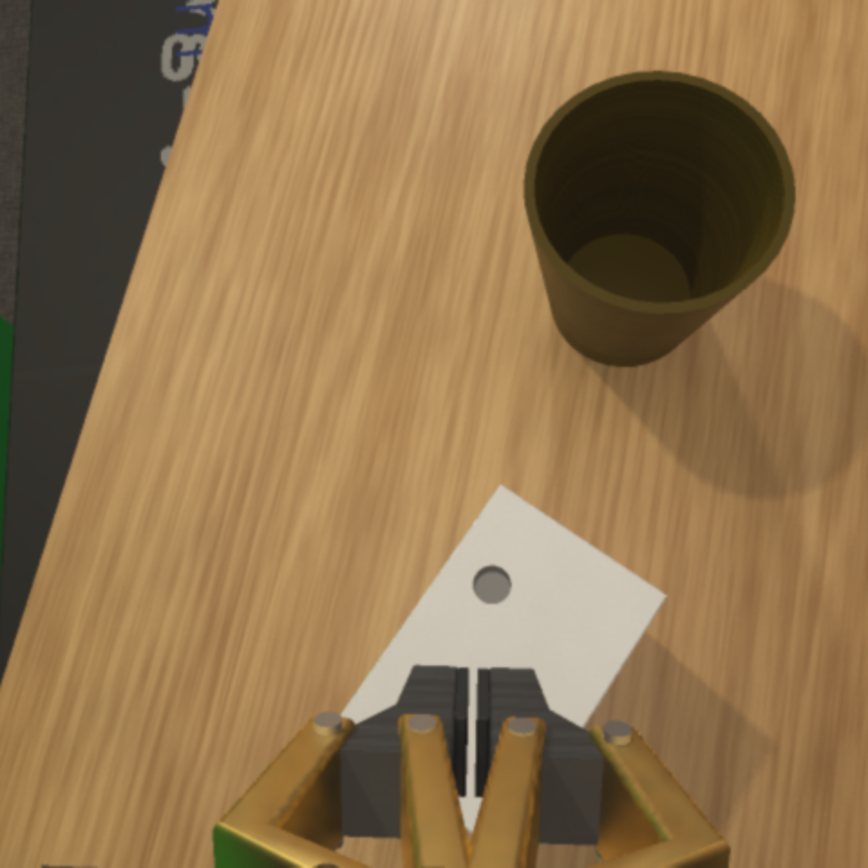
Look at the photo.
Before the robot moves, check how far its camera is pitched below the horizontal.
75°
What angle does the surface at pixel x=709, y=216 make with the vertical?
9°
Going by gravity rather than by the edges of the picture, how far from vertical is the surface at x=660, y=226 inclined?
9°
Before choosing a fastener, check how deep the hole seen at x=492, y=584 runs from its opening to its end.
1.6 cm
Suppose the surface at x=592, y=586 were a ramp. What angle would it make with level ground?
0°
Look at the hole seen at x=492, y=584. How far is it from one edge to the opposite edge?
1.0 cm
